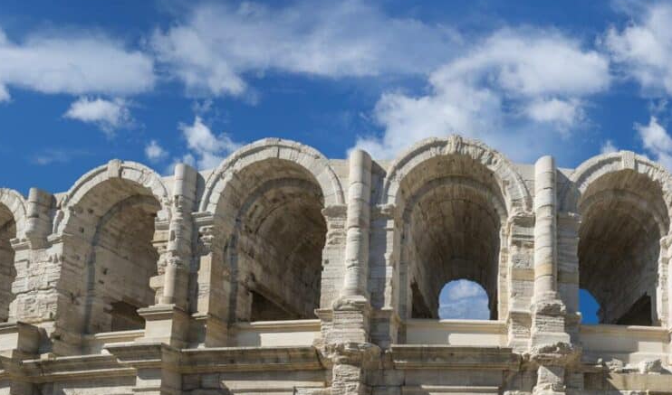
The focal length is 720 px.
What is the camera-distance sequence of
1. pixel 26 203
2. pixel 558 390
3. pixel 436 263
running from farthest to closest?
pixel 436 263, pixel 26 203, pixel 558 390

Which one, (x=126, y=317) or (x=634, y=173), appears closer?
(x=634, y=173)

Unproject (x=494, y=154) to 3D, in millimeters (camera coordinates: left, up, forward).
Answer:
(-3529, 967, 15789)

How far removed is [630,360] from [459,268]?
30.7 feet

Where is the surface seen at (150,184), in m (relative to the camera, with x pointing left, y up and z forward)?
(4.11, 0.22, 17.49)

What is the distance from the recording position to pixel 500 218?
15.9 meters

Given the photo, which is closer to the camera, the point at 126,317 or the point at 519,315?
the point at 519,315

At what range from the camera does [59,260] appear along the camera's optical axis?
58.0ft

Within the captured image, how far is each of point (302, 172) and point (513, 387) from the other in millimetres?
6784

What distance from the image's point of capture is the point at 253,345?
15736 millimetres

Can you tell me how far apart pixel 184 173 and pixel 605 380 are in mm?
10218

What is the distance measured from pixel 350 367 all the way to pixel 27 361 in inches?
287

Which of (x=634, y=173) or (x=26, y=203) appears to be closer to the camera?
(x=634, y=173)

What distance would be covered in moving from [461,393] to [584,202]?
5538 millimetres

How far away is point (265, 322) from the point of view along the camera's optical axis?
15.6 m

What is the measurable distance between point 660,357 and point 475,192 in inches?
220

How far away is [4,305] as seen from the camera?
20.6 meters

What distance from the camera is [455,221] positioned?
18.9 meters

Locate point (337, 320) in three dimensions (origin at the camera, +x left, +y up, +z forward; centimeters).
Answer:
(-5, -247, 1432)

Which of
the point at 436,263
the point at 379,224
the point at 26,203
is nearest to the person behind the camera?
the point at 379,224

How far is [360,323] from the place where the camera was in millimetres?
14176

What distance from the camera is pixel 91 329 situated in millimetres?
17981

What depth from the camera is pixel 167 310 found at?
50.3 ft
